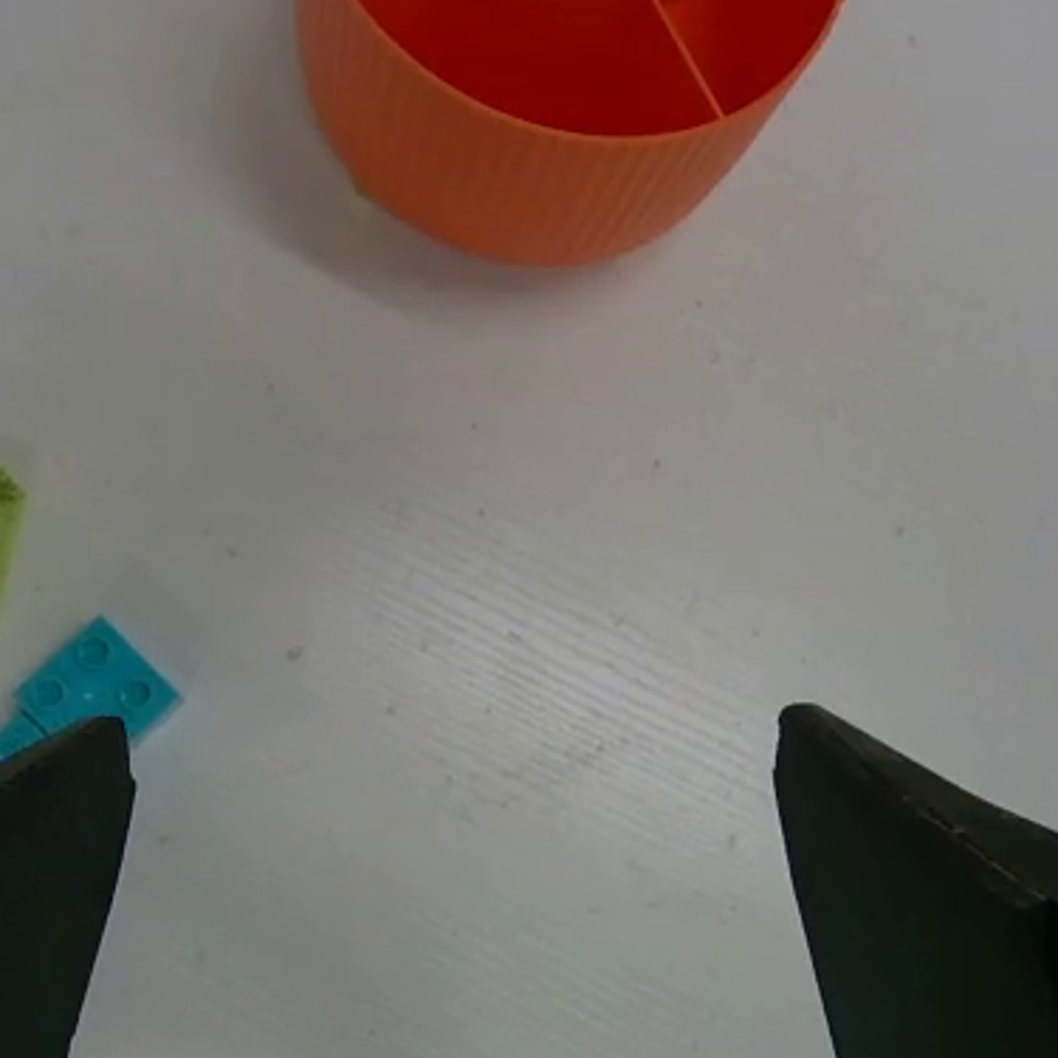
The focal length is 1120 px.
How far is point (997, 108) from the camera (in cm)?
41.4
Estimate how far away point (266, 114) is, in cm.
35.7
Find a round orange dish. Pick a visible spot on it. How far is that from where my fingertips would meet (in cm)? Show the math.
Where the fingertips would meet: at (451, 733), depth ≈ 14.9 cm
Round orange dish: at (537, 74), depth ≈ 31.1 cm
Ahead = object depth - fingertip depth = 31.1 - 14.9 = 16.2 cm
Right of the fingertips ≈ 1.8 cm
Down from the fingertips ≈ -16.3 cm
Distance = √(ahead² + right² + down²) = √(16.2² + 1.8² + (-16.3)²) = 23.1 cm
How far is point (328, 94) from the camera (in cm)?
31.2
